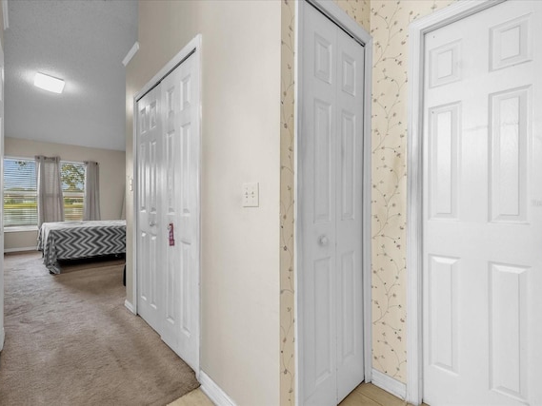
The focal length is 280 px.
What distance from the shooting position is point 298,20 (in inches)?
48.2

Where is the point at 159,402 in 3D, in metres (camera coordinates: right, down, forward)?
(-0.61, 1.09, 1.51)

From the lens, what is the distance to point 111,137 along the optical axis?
6.32 meters

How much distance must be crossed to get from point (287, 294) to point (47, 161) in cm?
714

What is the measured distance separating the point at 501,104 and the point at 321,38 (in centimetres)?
90

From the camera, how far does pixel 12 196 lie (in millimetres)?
5864

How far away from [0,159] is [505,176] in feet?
9.74

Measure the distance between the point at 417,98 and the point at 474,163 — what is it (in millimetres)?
445

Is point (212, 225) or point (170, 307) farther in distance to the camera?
point (170, 307)

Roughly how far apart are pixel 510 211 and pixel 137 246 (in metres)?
2.69

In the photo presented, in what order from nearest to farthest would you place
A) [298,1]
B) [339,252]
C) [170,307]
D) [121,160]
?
[298,1], [339,252], [170,307], [121,160]

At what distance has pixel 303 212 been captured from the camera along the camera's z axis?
128 centimetres

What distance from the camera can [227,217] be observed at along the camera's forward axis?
146cm

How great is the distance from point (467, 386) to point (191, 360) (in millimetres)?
1541

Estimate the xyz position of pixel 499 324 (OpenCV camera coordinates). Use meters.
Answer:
(1.07, 0.57, 1.34)

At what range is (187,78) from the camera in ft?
6.03

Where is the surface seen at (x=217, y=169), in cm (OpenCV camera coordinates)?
(-29, -18, 152)

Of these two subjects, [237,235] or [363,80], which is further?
[363,80]

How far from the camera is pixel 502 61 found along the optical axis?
1.32 metres

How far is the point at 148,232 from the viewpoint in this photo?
2.38 m

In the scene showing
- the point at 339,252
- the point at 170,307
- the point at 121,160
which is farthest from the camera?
the point at 121,160

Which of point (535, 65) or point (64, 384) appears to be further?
point (64, 384)

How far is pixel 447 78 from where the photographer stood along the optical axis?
58.3 inches
